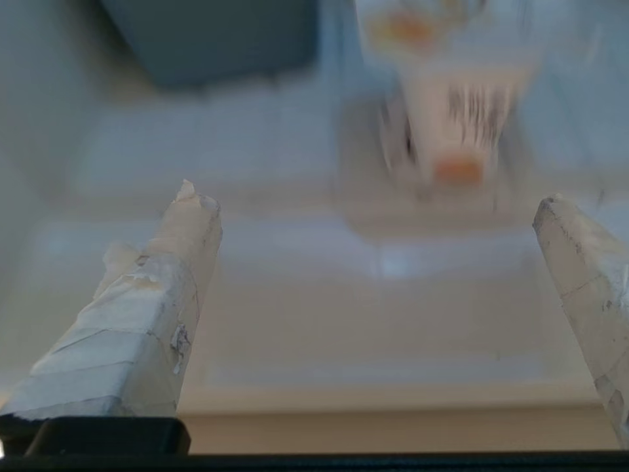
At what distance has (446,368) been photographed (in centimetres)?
16.9

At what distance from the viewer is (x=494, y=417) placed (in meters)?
0.16

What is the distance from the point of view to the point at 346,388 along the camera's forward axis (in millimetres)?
169

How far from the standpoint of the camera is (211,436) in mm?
169

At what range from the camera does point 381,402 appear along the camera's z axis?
164 mm

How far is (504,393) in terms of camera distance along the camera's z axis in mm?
160

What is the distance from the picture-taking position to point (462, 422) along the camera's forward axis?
15.8cm

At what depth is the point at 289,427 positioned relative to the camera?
0.543ft

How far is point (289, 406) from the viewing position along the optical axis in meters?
0.17

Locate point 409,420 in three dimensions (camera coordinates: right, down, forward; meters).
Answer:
(0.037, 0.071, 0.161)
